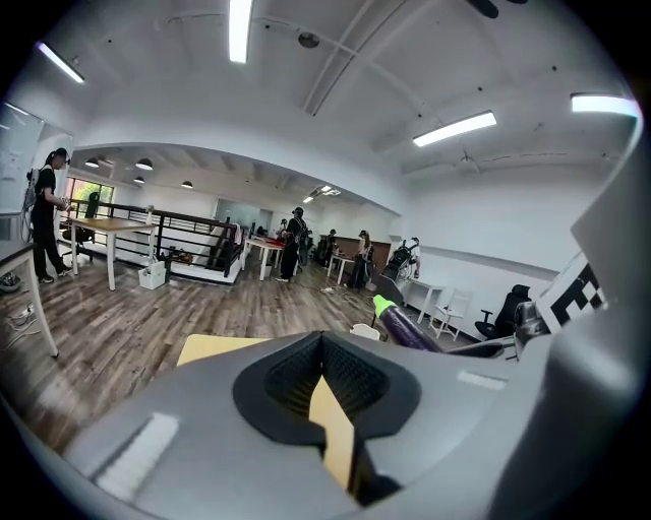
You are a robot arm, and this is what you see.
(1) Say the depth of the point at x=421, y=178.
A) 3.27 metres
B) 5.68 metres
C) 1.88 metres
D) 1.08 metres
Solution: A
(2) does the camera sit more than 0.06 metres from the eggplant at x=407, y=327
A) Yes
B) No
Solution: A
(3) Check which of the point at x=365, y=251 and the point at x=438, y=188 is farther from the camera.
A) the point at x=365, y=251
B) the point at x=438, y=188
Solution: A
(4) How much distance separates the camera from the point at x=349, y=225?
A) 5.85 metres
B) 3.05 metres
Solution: A
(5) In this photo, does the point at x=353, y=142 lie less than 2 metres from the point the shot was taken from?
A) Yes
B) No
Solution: B
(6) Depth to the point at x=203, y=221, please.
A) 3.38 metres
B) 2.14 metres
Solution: B
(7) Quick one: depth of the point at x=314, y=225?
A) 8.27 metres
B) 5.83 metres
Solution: B
